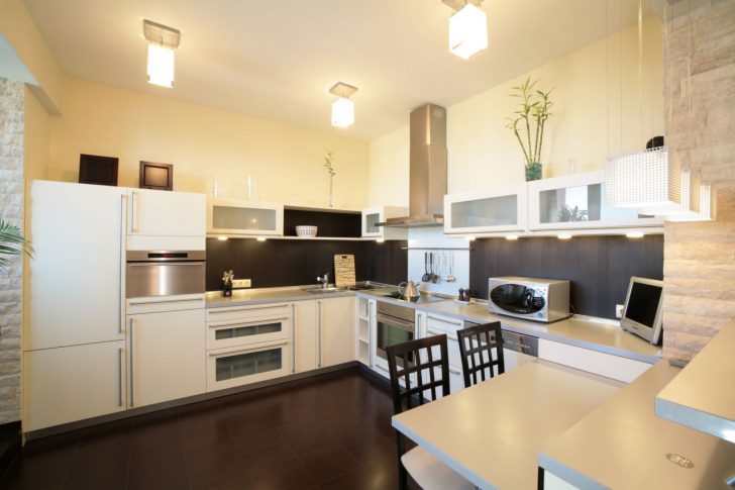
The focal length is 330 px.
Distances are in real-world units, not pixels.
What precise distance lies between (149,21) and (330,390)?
10.6 ft

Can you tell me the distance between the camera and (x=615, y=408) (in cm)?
108

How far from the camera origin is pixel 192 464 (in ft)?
7.05

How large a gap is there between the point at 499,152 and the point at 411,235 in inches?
53.5

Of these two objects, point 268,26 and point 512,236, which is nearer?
point 268,26

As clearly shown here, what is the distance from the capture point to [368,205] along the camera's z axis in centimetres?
464

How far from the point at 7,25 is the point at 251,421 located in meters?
2.94

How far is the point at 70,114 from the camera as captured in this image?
9.64ft

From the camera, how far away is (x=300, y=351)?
137 inches

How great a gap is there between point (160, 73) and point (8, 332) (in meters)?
2.03

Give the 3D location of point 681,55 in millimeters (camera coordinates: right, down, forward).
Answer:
(1463, -883, 1555)

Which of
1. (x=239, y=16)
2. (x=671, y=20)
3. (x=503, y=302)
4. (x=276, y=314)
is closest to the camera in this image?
(x=671, y=20)

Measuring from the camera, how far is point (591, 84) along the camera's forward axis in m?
2.41

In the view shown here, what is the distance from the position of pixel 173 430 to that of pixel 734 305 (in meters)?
3.43

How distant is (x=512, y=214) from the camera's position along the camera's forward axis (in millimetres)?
2543

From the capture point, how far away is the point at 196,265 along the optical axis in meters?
2.96

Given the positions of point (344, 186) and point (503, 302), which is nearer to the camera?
point (503, 302)

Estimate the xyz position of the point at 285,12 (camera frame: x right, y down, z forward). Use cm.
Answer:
(-51, -144, 208)

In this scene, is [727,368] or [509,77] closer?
[727,368]

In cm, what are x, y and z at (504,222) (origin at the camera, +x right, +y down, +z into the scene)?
(106, -17, 259)

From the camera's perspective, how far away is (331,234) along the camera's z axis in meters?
4.33

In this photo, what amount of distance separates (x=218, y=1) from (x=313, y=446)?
2.93 m

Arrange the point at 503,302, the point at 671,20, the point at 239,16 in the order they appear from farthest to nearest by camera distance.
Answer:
the point at 503,302
the point at 239,16
the point at 671,20
